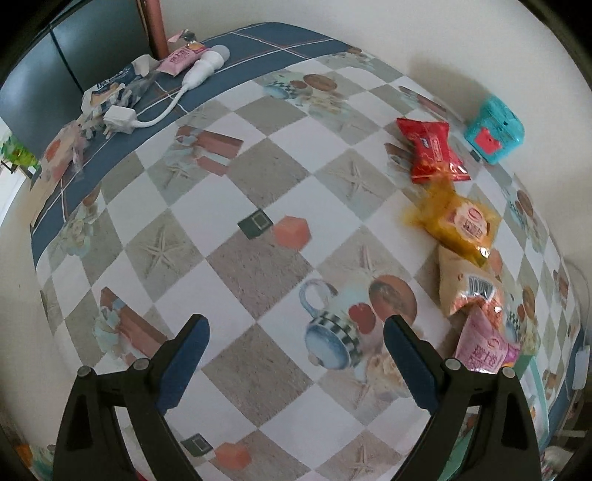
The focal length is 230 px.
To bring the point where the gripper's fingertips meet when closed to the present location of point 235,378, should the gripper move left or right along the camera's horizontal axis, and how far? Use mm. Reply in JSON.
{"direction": "left", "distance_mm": 46}

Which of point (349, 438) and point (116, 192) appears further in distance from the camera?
point (116, 192)

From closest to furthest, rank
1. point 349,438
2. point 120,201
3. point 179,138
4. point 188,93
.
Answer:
point 349,438 < point 120,201 < point 179,138 < point 188,93

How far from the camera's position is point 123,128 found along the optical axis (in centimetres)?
20.4

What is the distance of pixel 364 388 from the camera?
0.512 feet

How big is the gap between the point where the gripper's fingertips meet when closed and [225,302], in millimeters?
67

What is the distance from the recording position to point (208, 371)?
0.501 feet

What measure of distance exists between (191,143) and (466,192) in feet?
1.10

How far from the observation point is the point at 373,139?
0.745 feet

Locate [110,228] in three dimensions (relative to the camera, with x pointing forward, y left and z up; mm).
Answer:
(179, 194, 27)

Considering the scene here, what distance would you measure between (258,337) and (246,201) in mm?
116

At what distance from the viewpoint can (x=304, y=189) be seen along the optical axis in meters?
0.20

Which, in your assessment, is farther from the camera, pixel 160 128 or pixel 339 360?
pixel 160 128

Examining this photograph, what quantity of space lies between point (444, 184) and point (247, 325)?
0.21 metres

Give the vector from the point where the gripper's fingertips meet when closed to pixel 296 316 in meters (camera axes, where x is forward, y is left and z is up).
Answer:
(0.040, -0.001, -0.013)

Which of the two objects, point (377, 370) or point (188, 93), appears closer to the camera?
point (377, 370)

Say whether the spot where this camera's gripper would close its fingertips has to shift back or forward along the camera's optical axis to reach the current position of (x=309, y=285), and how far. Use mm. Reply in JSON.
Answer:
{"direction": "forward", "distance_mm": 47}

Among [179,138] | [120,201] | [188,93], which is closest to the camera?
[120,201]

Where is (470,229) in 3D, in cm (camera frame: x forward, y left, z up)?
(15.9, -15.7, 2.3)

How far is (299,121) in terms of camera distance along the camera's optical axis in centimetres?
22.7

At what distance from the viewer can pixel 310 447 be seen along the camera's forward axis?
0.14 metres

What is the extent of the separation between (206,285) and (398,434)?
21.9cm

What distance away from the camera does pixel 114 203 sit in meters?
0.19

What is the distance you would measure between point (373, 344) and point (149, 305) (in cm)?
19.1

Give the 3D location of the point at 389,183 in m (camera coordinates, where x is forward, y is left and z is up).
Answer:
(0.211, -0.097, 0.073)

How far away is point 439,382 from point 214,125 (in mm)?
291

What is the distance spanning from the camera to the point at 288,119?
228mm
